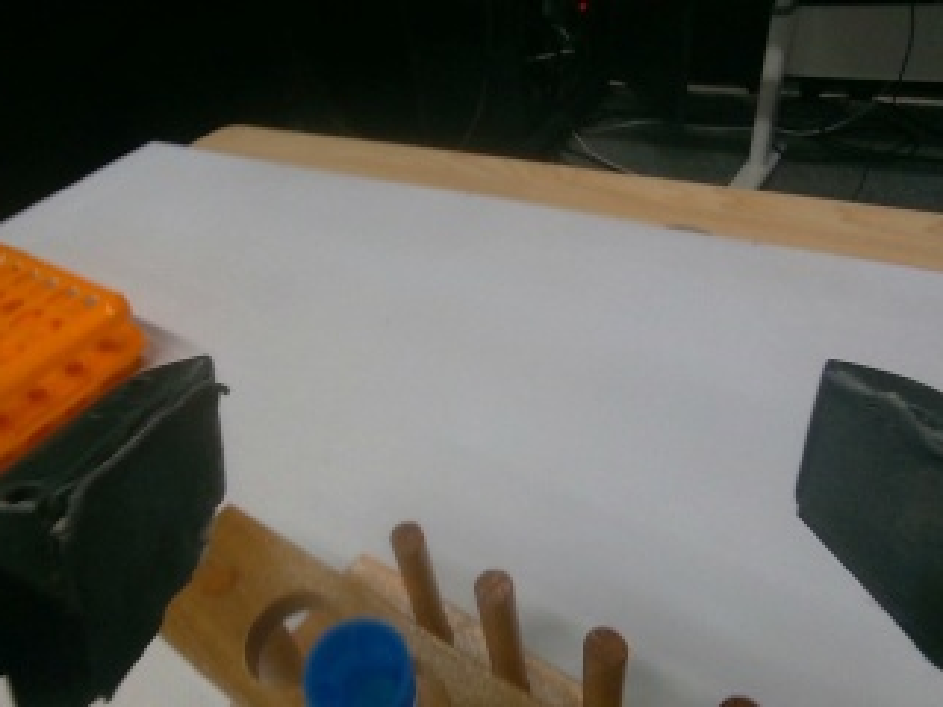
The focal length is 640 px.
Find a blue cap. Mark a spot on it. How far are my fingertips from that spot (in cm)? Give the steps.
Where the fingertips would meet: at (494, 389), depth: about 11.2 cm
Blue cap: at (360, 670), depth: about 9.7 cm
Forward = object depth - fingertip depth = 9.7 - 11.2 = -1.5 cm
Right of the fingertips: about -2.1 cm
Down from the fingertips: about 4.2 cm
Distance = sqrt(forward^2 + right^2 + down^2) = sqrt((-1.5)^2 + (-2.1)^2 + 4.2^2) = 4.9 cm
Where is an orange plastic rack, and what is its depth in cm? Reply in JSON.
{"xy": [4, 337], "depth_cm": 33.6}
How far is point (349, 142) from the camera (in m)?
0.636
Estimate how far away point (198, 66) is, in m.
1.408
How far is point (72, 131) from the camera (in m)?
1.167
